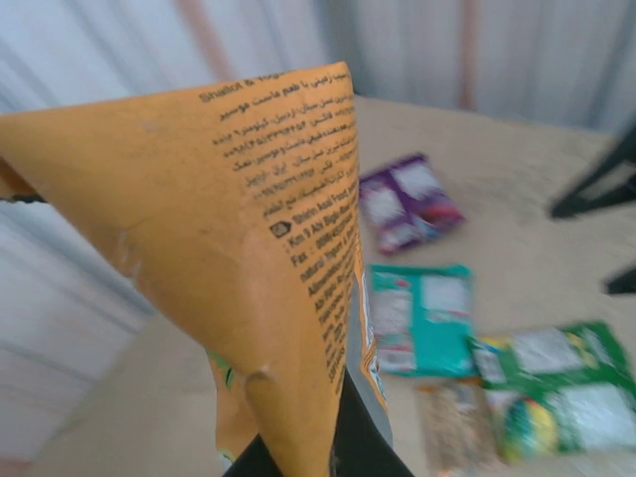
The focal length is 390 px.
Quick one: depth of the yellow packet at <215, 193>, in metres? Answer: 0.053 metres
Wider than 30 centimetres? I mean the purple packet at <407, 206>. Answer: nope
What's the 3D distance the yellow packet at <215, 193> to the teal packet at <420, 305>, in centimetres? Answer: 47.3 centimetres
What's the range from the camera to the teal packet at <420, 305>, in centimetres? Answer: 49.2 centimetres
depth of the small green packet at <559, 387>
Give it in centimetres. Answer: 40.0 centimetres
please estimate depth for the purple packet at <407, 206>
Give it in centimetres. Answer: 58.7 centimetres
